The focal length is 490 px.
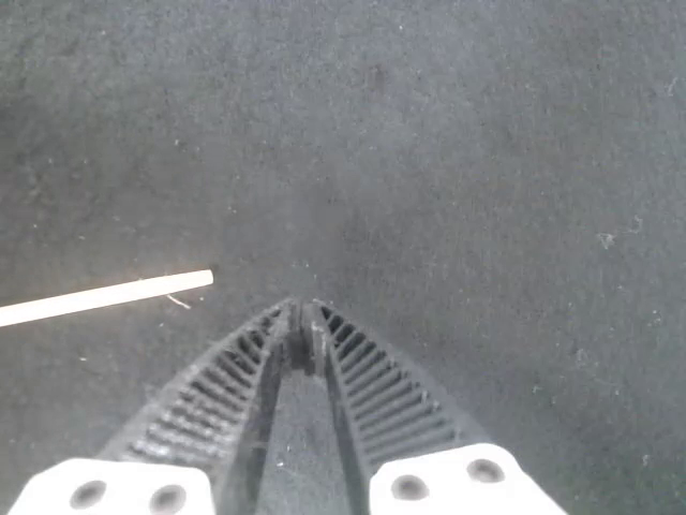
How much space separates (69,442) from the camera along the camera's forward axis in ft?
0.498

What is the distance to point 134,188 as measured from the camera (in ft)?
0.512

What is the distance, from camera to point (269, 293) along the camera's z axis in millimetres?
153

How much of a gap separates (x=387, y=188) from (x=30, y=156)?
0.115 m

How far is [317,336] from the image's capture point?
0.389 ft

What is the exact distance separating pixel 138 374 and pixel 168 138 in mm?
75

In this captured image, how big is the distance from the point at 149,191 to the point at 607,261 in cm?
14.5

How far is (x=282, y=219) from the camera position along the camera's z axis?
154 mm

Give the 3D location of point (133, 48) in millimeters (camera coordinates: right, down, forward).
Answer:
(-66, -65, 159)

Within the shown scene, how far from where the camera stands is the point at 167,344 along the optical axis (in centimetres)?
15.3

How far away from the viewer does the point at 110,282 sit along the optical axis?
0.506ft

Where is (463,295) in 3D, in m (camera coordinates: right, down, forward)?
(0.039, 0.014, 0.151)

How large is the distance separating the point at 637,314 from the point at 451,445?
10.0 cm

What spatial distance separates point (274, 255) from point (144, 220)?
43mm

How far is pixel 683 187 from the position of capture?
0.152 m

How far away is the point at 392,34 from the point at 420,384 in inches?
4.46

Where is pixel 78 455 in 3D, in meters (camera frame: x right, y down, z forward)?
(-0.080, 0.064, 0.152)

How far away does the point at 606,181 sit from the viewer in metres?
0.152
